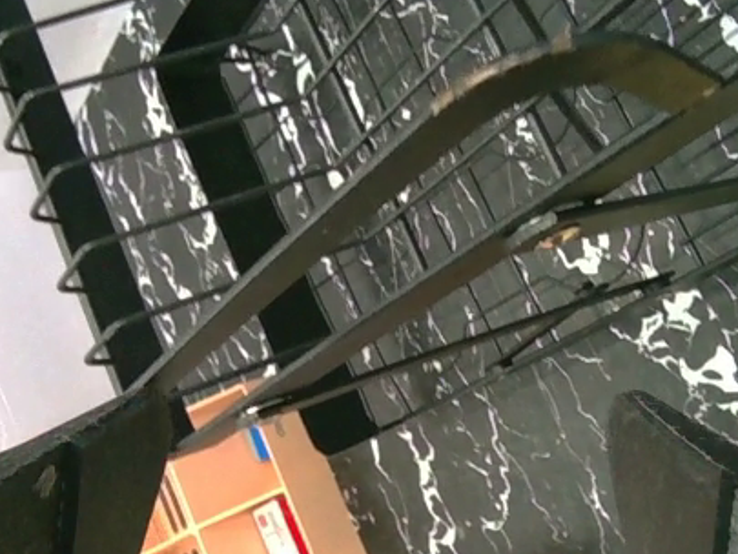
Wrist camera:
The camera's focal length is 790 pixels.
### the depth at the point at (266, 485), in m? Return JSON.
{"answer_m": 0.626}

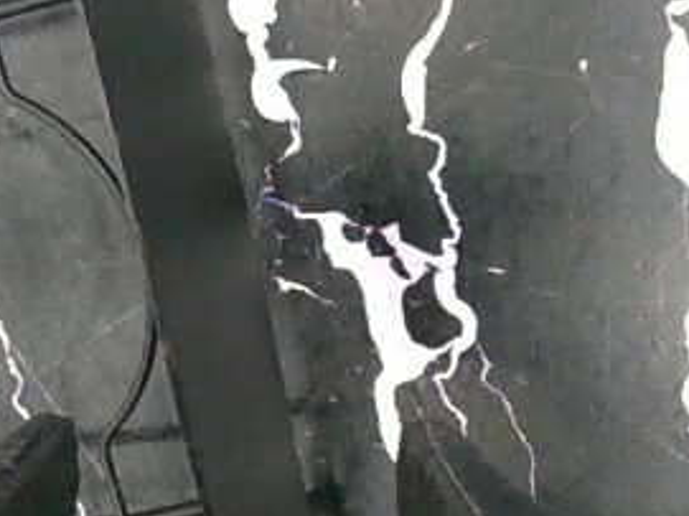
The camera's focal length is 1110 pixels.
### the depth at the point at (542, 72), in m? Return JSON.
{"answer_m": 0.186}

